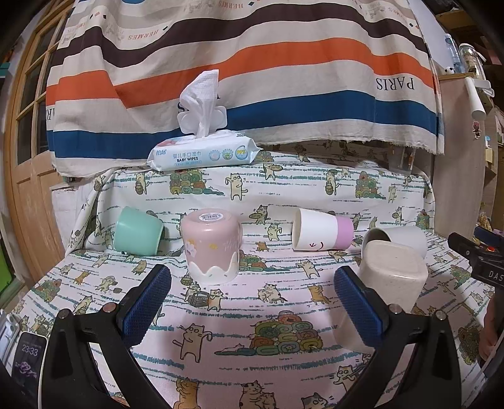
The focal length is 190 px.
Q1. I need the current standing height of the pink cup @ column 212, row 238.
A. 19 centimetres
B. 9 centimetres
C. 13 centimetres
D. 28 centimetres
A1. B

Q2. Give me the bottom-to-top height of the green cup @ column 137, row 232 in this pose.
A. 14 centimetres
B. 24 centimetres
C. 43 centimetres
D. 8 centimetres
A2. D

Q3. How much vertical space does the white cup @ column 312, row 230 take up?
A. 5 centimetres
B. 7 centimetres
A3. B

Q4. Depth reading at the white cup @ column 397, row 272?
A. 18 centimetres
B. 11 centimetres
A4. B

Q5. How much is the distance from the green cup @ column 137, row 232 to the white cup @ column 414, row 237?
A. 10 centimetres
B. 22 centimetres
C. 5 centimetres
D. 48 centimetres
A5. D

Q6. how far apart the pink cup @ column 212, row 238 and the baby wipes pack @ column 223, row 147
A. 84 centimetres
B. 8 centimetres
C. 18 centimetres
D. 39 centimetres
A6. C

